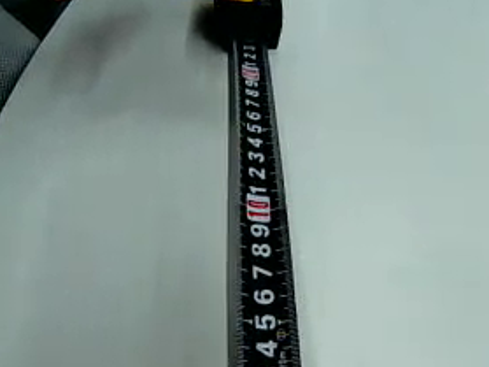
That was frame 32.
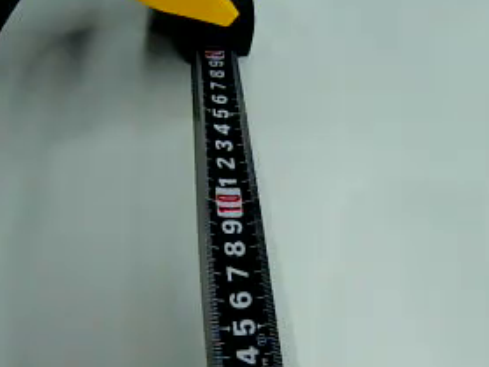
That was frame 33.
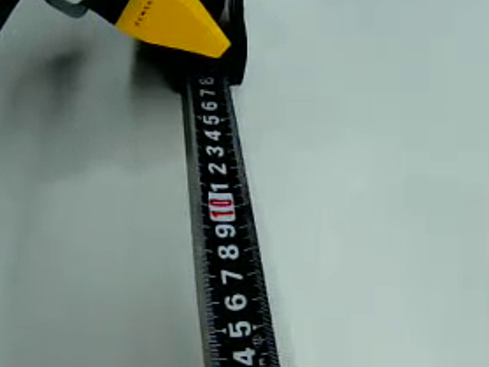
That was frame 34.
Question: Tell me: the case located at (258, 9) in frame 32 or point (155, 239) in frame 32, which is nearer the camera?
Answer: Comparing the case located at (258, 9) in frame 32 and point (155, 239) in frame 32, the smaller distance from the camera belongs to point (155, 239) in frame 32.

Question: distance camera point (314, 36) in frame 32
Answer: The estimated depth of point (314, 36) in frame 32 from the camera is 24.7 cm.

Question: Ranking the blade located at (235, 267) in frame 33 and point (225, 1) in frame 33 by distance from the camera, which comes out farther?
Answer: Between the blade located at (235, 267) in frame 33 and point (225, 1) in frame 33, the more distant from the lens is point (225, 1) in frame 33.

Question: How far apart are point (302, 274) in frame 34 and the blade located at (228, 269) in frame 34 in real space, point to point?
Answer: As the crow flies, point (302, 274) in frame 34 to the blade located at (228, 269) in frame 34 is 3.5 cm.

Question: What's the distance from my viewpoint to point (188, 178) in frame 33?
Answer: By my estimate, point (188, 178) in frame 33 is 16.6 cm from the camera.

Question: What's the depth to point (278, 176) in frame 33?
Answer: The depth of point (278, 176) in frame 33 is 16.3 cm.

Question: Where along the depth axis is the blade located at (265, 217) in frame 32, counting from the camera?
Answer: Along the camera's viewing axis, the blade located at (265, 217) in frame 32 is 16.0 cm out.

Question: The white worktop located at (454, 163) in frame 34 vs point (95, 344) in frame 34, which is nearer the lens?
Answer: The white worktop located at (454, 163) in frame 34 and point (95, 344) in frame 34 differ in depth, and the closer of them is point (95, 344) in frame 34.

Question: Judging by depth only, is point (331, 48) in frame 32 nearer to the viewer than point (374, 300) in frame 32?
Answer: No

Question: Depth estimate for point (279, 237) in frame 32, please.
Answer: The depth of point (279, 237) in frame 32 is 15.5 cm.

